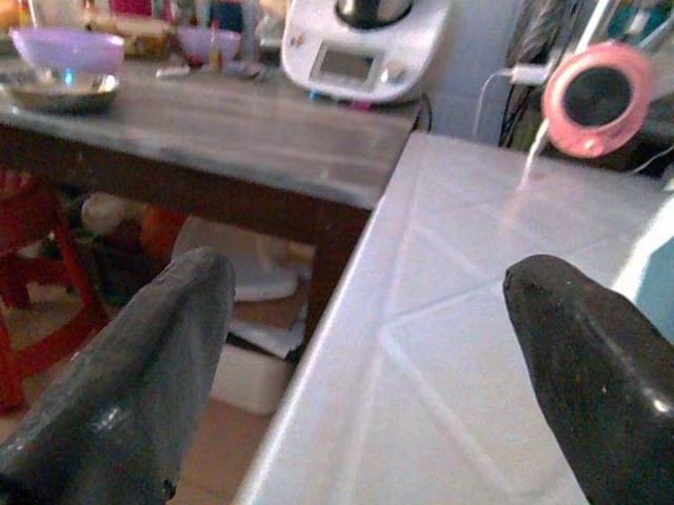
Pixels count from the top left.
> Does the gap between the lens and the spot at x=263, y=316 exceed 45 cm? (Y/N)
Y.
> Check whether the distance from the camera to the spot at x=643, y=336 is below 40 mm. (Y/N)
N.
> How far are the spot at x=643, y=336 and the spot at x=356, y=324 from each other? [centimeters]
Estimated: 17.6 cm.
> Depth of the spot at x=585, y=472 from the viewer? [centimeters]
Around 7.2 cm.
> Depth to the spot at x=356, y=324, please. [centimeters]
The depth is 23.7 cm.
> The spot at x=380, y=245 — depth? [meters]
It's about 0.330 m away.
